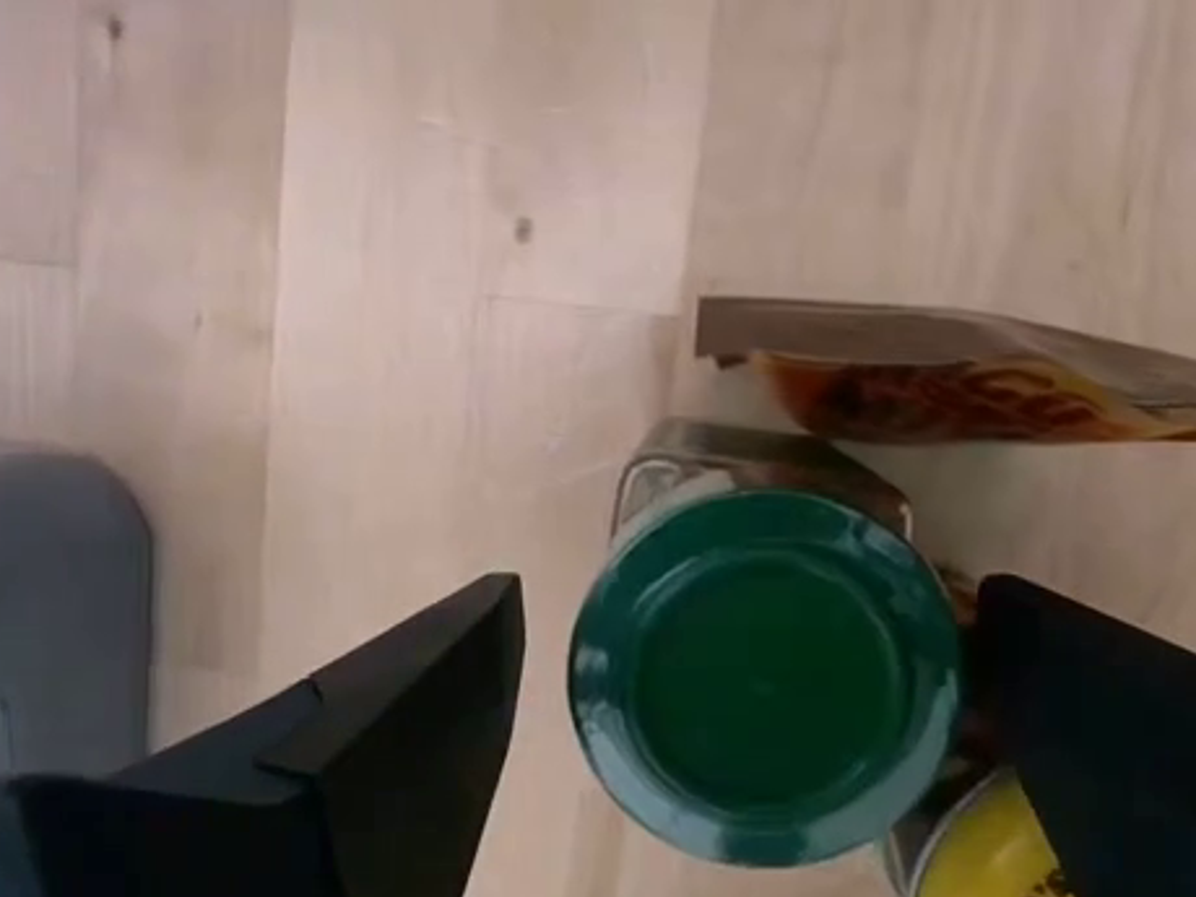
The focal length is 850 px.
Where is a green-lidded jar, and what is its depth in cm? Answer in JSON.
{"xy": [765, 653], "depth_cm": 8.8}
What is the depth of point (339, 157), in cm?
18.9
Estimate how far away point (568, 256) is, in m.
0.19
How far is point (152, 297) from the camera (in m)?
0.19
